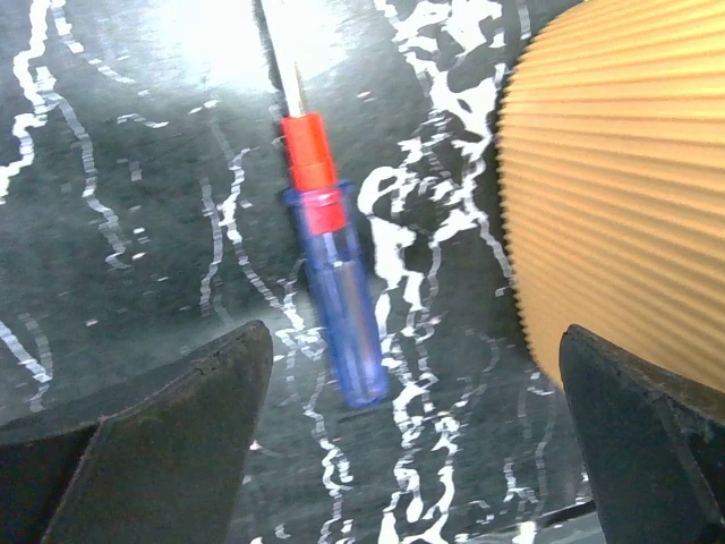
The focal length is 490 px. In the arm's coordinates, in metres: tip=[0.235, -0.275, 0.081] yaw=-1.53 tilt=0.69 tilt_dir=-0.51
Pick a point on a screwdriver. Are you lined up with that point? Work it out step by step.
Screwdriver: pixel (318, 195)
Where the gripper would land, going straight down: (364, 285)
Error right in the image ≈ -0.018 m
Error up in the image ≈ 0.037 m
Image right, in the arm's axes = (cos(yaw), sin(yaw)) = (cos(-1.53), sin(-1.53)) = (0.041, -0.999)
Image up, in the arm's axes = (-sin(yaw), cos(yaw)) = (0.999, 0.041)
Move = error right × image right + error up × image up = -0.018 × (0.041, -0.999) + 0.037 × (0.999, 0.041) = (0.036, 0.019) m
Target = tip + move = (0.235, -0.275) + (0.036, 0.019) = (0.271, -0.256) m
Distance to move = √(0.036² + 0.019²) = 0.041 m
Lined up (within 0.02 m)? 0.041 ≥ 0.02, so no
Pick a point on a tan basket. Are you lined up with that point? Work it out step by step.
Tan basket: pixel (705, 118)
Where the gripper would land, going straight down: (364, 285)
Error right in the image ≈ 0.069 m
Error up in the image ≈ 0.063 m
Image right, in the arm's axes = (cos(yaw), sin(yaw)) = (cos(-1.53), sin(-1.53)) = (0.041, -0.999)
Image up, in the arm's axes = (-sin(yaw), cos(yaw)) = (0.999, 0.041)
Move = error right × image right + error up × image up = 0.069 × (0.041, -0.999) + 0.063 × (0.999, 0.041) = (0.066, -0.066) m
Target = tip + move = (0.235, -0.275) + (0.066, -0.066) = (0.301, -0.341) m
Distance to move = √(0.066² + (-0.066)²) = 0.093 m
Lined up (within 0.02 m)? 0.093 ≥ 0.02, so no
